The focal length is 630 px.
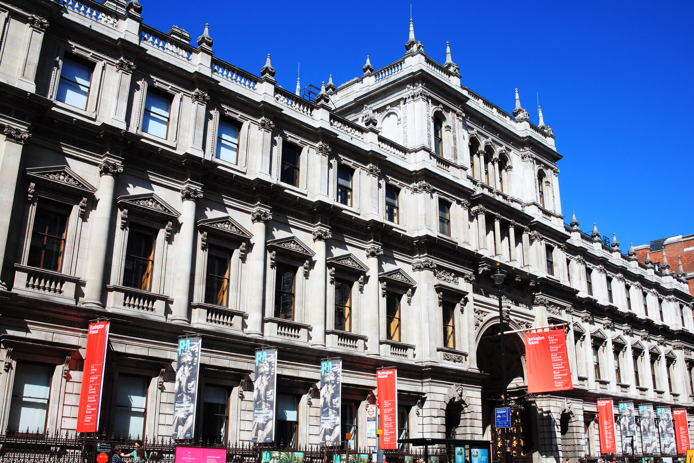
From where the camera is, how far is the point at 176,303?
2318cm

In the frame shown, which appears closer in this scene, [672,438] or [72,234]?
[72,234]

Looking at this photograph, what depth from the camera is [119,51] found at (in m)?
24.1

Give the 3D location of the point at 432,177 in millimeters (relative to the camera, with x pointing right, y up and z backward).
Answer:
(4713, 2998, -34639)

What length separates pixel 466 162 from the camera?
38.2m

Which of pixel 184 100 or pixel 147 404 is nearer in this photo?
pixel 147 404

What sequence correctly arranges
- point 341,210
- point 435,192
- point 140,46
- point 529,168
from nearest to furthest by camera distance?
point 140,46, point 341,210, point 435,192, point 529,168

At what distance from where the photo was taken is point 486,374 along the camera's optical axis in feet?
110

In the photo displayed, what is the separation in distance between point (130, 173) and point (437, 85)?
2009 cm

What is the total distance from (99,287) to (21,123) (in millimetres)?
5926

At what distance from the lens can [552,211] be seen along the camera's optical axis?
149 ft

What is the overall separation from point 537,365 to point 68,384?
77.3ft

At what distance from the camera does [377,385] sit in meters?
28.2

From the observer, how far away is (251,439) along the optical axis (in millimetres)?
23594

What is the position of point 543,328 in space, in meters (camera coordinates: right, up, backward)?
(10.87, -5.34, -34.64)

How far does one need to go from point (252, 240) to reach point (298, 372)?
5851 mm

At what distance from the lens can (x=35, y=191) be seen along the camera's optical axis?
2089 cm

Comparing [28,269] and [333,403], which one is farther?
[333,403]

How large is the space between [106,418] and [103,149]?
31.2ft

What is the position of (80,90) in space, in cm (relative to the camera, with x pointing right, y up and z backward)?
(-987, 520, -2318)

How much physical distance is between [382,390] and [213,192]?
11.4 meters

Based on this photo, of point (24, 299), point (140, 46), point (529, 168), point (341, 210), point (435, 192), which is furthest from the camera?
point (529, 168)

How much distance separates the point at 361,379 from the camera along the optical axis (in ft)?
93.6
